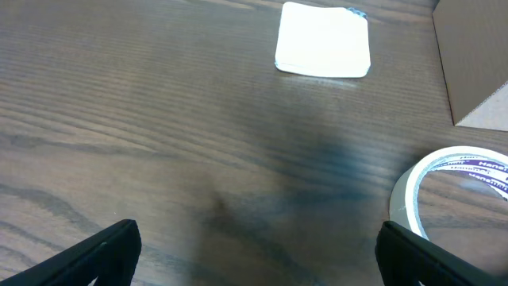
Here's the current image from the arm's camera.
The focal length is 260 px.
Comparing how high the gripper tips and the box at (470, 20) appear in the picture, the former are lower.
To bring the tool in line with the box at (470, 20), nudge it right.
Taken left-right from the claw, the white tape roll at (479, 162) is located 144 millimeters right.
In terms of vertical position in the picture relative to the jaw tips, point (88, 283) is further down.
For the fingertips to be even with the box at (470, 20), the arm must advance 144 millimeters.
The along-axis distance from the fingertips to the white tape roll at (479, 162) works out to 72 millimeters.
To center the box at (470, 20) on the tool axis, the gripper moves 162 millimeters right and 71 millimeters up.
